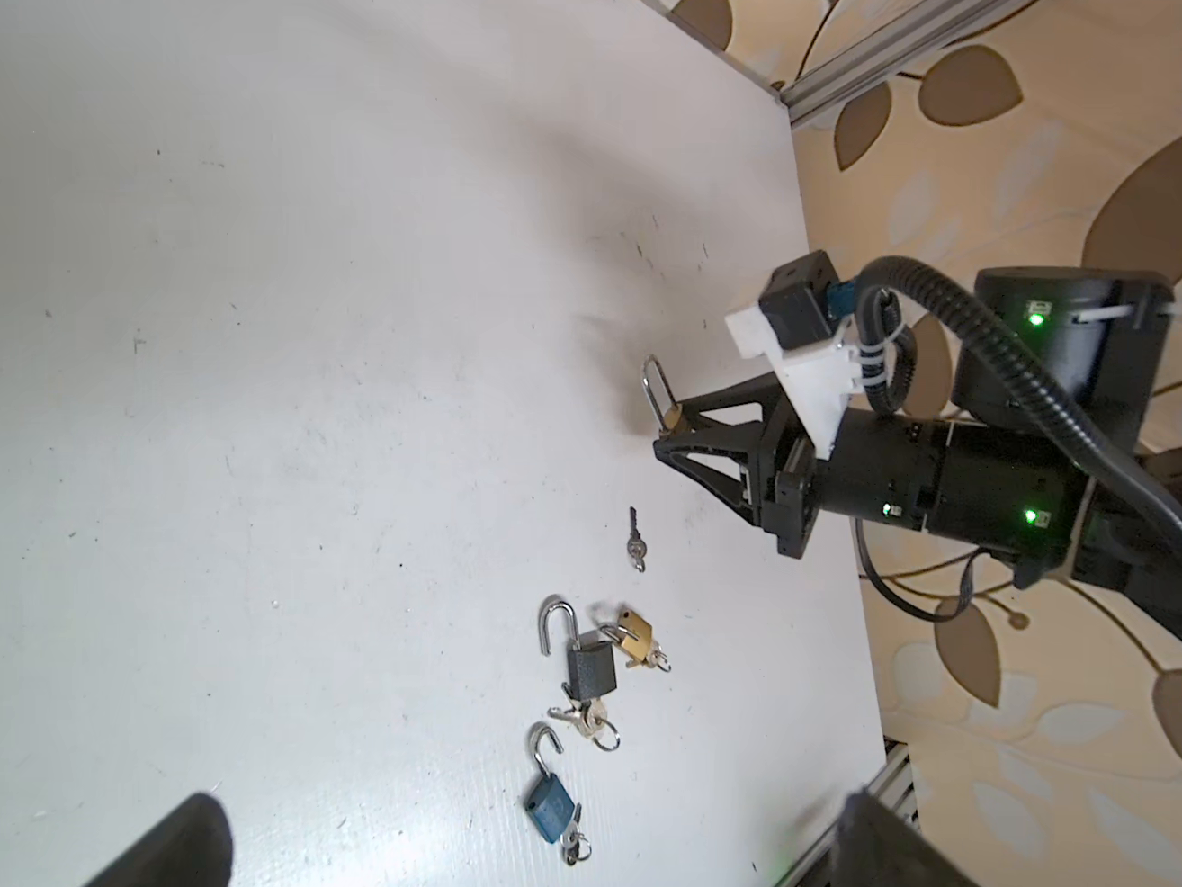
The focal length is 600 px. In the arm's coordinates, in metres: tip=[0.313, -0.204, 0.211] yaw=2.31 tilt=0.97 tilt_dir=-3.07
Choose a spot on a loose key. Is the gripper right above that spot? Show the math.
Loose key: at (634, 537)
Going straight down, the gripper lands at: (192, 719)
Error right in the picture ≈ 0.266 m
Error up in the picture ≈ 0.093 m
Picture right, in the arm's axes = (cos(yaw), sin(yaw)) = (cos(2.31), sin(2.31)) = (-0.674, 0.739)
Picture up, in the arm's axes = (-sin(yaw), cos(yaw)) = (-0.739, -0.674)
Move = error right × picture right + error up × picture up = 0.266 × (-0.674, 0.739) + 0.093 × (-0.739, -0.674) = (-0.248, 0.134) m
New position = tip + move = (0.313, -0.204) + (-0.248, 0.134) = (0.065, -0.070) m
Length of the move = √((-0.248)² + 0.134²) = 0.282 m
Lined up (within 0.02 m)? 0.282 ≥ 0.02, so no
